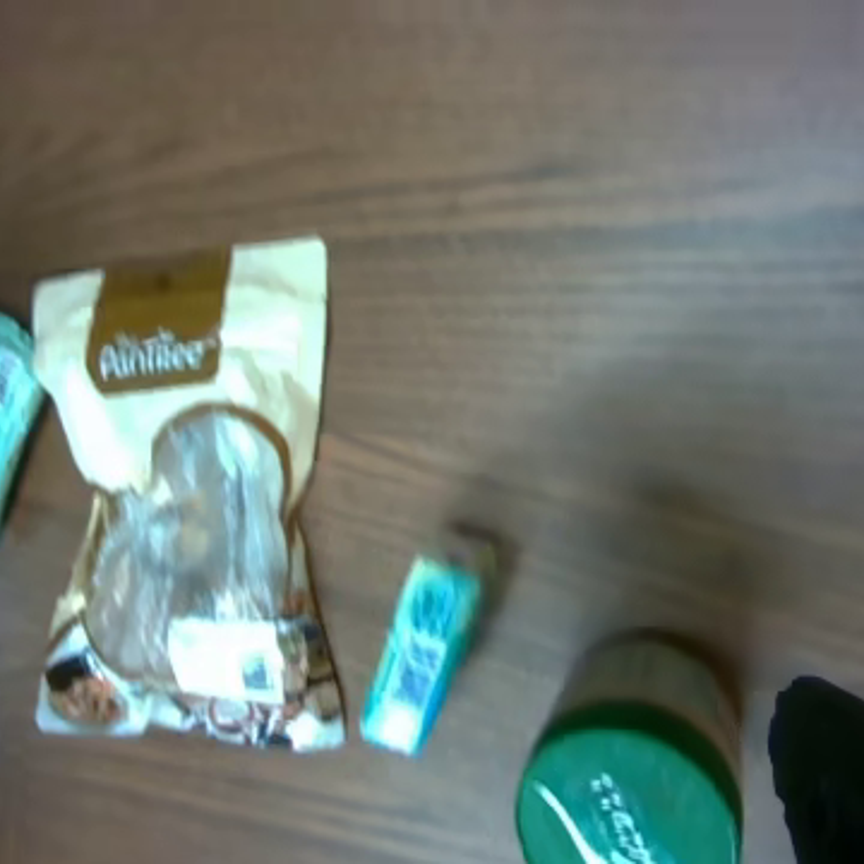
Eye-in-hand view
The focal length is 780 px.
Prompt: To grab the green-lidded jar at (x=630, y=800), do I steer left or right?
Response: Right

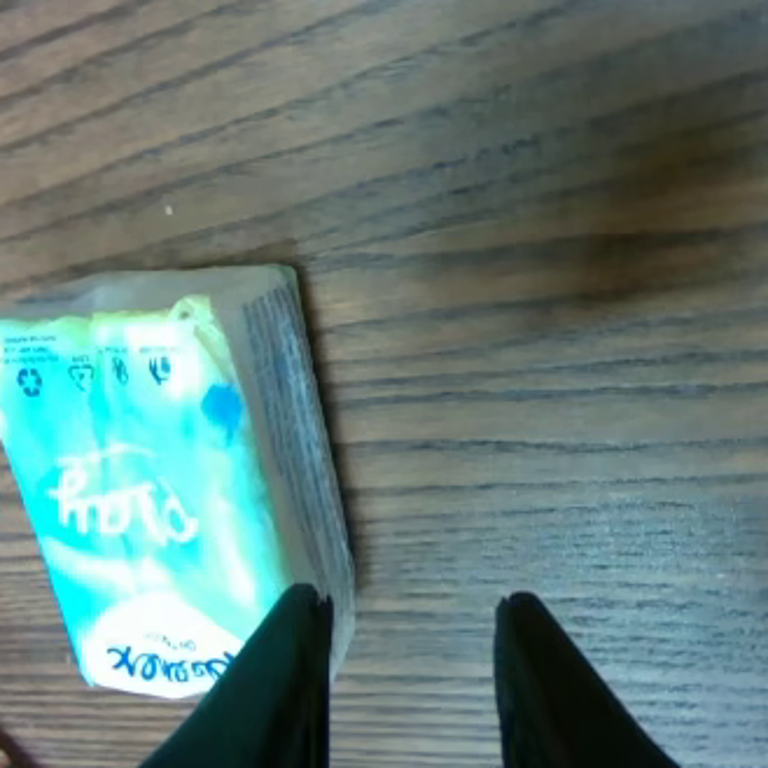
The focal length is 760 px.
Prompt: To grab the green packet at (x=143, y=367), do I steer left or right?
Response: Left

